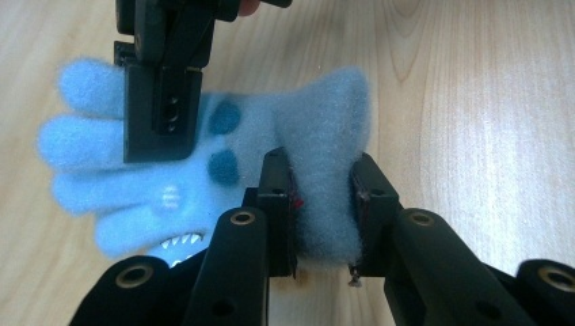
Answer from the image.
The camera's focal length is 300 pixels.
**Question:** need distance the blue fleece glove at (224, 169) to the spot at pixel (132, 23)
Reply in plain English.
**Answer:** Approximately 71 millimetres.

**Question:** how far between the spot at pixel (88, 170) and the spot at pixel (494, 143)
Reply in plain English.
**Answer:** Best guess: 177 millimetres.

**Question:** The spot at pixel (449, 30) and the spot at pixel (185, 49): which of them is farther from the lens? Reply in plain English.
**Answer:** It's the spot at pixel (449, 30).

